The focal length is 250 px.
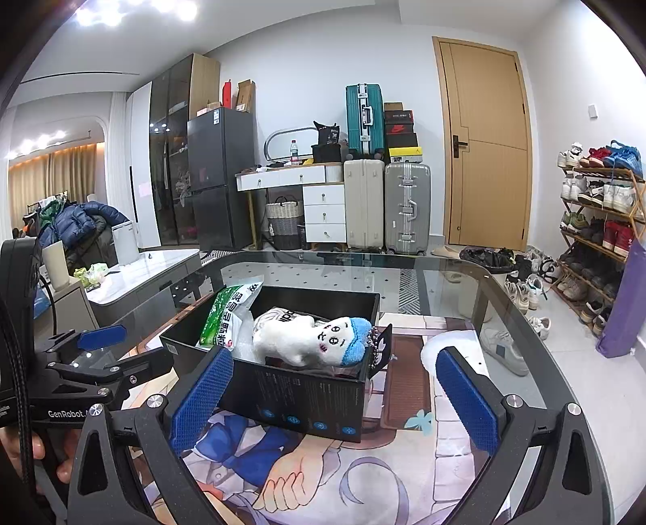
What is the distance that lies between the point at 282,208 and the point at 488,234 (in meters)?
1.94

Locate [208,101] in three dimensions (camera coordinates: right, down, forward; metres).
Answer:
(-1.401, -1.961, 1.939)

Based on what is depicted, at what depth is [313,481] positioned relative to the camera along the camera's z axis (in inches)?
5.10

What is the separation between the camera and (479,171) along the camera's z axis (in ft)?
6.06

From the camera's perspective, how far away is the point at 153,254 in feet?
3.63

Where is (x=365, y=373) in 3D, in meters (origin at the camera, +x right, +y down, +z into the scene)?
(0.018, 0.056, 0.140)

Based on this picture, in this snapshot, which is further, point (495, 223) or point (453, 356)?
point (495, 223)

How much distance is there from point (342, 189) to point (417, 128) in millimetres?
954

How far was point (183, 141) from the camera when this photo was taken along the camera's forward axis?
1.97m

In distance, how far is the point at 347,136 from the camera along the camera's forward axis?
1787mm

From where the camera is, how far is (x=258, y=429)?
171 mm

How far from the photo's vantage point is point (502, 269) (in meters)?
0.88

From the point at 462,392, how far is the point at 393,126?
2034 millimetres

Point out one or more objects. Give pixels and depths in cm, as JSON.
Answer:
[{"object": "black box", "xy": [307, 403], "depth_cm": 15.0}, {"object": "pastel cartoon-print mat", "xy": [374, 464], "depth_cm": 14.1}]

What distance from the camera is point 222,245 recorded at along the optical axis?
2.24 meters

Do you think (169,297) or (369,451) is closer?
(369,451)

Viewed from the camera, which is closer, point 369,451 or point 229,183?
point 369,451

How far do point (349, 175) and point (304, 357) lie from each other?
5.859 ft
